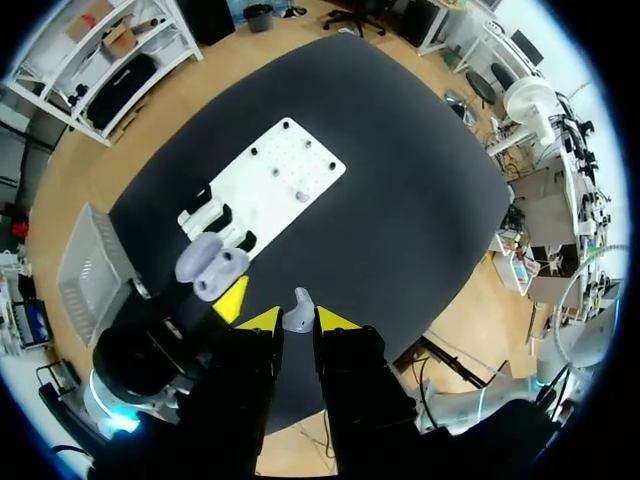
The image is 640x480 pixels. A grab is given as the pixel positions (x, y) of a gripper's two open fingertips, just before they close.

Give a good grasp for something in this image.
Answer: [[197, 192], [208, 209]]

